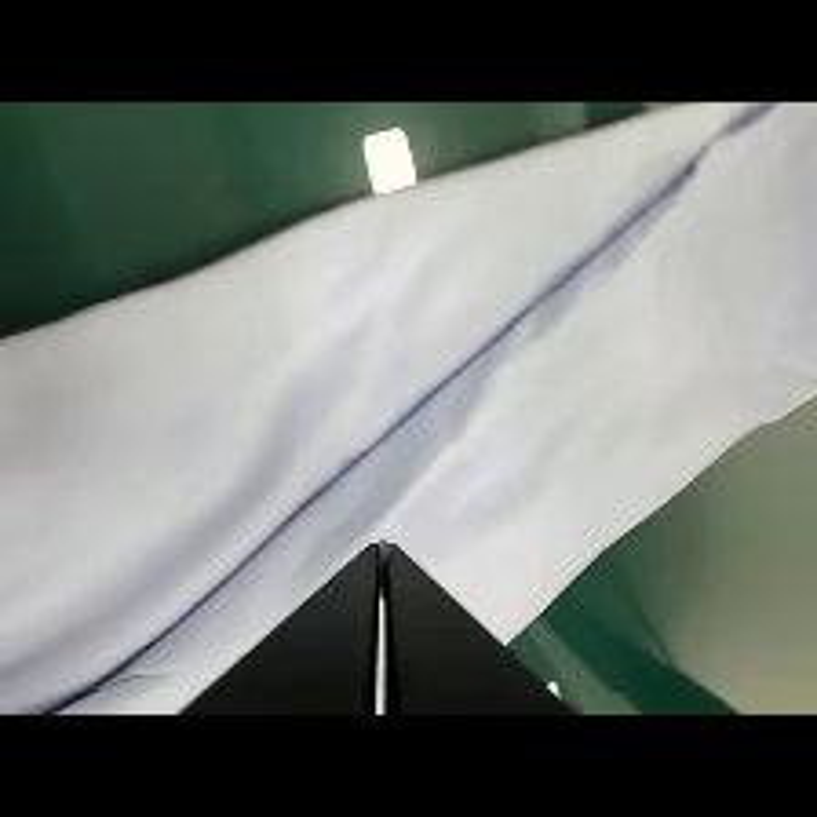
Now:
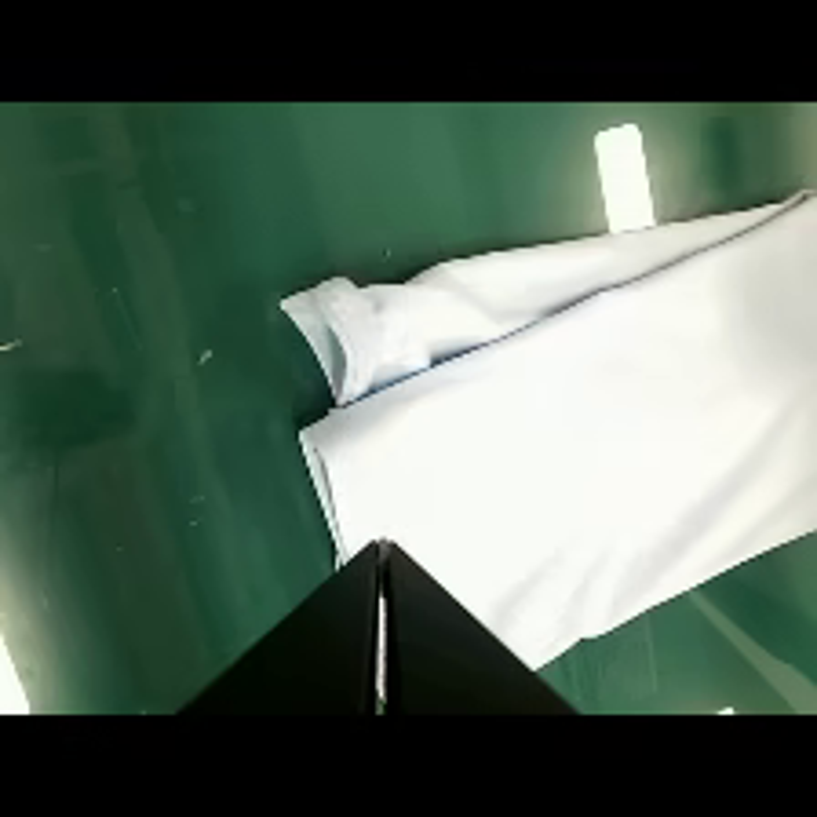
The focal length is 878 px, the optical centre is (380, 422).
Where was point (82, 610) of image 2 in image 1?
out of view
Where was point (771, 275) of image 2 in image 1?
[551, 305]
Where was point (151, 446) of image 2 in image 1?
out of view
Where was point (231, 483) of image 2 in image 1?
out of view
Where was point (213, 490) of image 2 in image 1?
out of view
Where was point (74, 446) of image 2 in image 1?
out of view
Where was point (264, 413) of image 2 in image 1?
out of view
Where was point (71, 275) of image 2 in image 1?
out of view
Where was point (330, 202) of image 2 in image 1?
out of view
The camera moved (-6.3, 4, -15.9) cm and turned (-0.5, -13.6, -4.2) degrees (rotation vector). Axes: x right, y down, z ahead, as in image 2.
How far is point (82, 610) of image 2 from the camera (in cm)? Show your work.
Match in image 1: out of view, so can't triangulate
Estimated depth: about 38.1 cm
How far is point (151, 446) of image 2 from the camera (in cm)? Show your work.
Match in image 1: out of view, so can't triangulate
Estimated depth: about 38.4 cm
